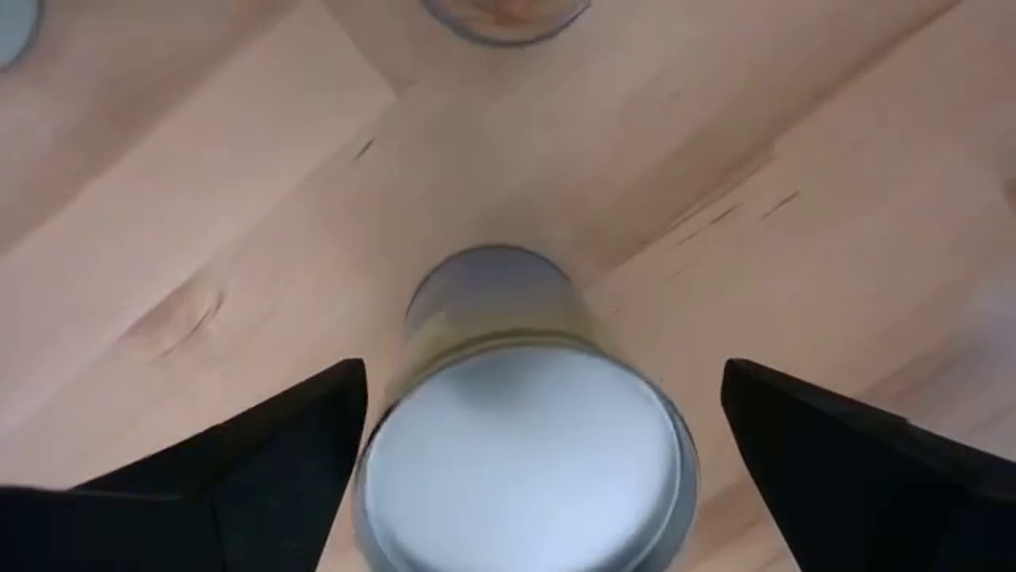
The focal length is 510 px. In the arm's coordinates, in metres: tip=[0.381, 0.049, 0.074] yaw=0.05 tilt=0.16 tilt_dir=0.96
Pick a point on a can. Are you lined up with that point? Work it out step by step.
Can: pixel (527, 471)
Spot straight below the gripper: (551, 377)
Offset right in the image ≈ -0.006 m
Offset up in the image ≈ -0.014 m
Image right, in the arm's axes = (cos(yaw), sin(yaw)) = (cos(0.05), sin(0.05)) = (0.999, 0.050)
Image up, in the arm's axes = (-sin(yaw), cos(yaw)) = (-0.050, 0.999)
Move = offset right * image right + offset up * image up = -0.006 * (0.999, 0.050) + (-0.014) * (-0.050, 0.999) = (-0.005, -0.014) m
New position = tip + move = (0.381, 0.049) + (-0.005, -0.014) = (0.376, 0.035) m
Length of the move = sqrt((-0.005)^2 + (-0.014)^2) = 0.015 m
Lined up (within 0.02 m)? 0.015 < 0.02, so yes
